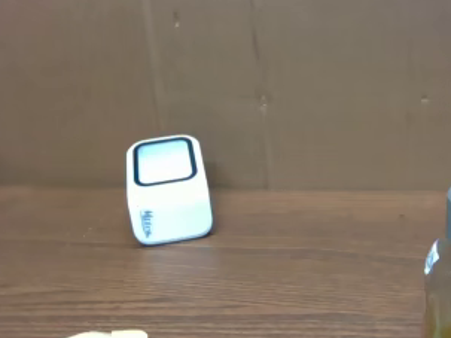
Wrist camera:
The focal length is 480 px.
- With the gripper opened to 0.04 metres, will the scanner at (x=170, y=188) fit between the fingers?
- no
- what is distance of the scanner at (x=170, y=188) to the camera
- 53.3 centimetres
